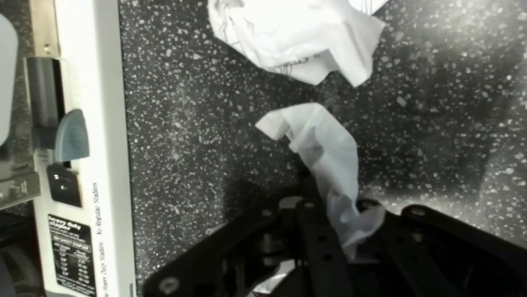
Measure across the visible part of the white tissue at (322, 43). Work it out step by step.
Actual size: about 6.1 cm
Endpoints: (226, 43), (377, 43)
Size in the image = 377 - 226 = 151 px
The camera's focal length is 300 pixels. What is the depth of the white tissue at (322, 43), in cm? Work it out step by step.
Depth = focal length * actual size / size in the image = 300 * 6.1 / 151 = 12.1 cm
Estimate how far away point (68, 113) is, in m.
0.192
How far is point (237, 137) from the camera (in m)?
0.185
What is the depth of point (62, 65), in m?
0.193
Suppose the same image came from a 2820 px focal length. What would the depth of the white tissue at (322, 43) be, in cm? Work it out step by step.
Depth = focal length * actual size / size in the image = 2820 * 6.1 / 151 = 113.9 cm
